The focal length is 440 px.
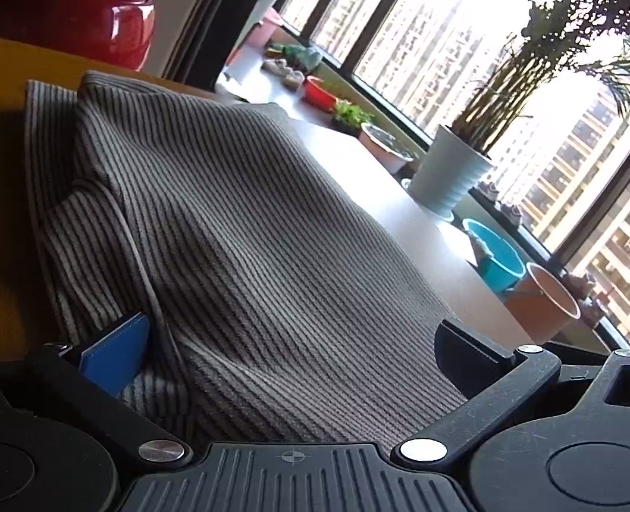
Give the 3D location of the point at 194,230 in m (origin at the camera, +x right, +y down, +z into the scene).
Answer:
(-0.046, -0.010, 0.165)

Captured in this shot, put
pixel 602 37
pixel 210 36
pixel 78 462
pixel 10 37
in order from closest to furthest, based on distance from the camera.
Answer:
pixel 78 462
pixel 10 37
pixel 210 36
pixel 602 37

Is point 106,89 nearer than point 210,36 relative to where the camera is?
Yes

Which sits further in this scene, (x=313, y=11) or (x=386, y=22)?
(x=313, y=11)

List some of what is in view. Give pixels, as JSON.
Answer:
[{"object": "grey-and-white striped garment", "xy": [242, 237]}]

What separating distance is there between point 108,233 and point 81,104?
0.281ft

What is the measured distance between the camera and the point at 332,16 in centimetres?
328.0

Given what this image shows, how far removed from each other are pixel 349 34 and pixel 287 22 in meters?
0.883

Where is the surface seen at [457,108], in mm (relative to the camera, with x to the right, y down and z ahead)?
(866, -864, 2473)

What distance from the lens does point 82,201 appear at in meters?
0.147

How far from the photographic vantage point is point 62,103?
0.627ft

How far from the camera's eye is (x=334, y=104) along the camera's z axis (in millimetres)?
2646

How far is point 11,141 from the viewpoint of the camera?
197 mm

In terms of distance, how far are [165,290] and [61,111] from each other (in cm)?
12.0

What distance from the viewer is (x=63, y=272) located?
13.7 cm

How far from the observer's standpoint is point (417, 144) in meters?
2.539

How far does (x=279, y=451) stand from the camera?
0.065m

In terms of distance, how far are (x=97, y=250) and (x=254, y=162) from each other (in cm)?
9.8
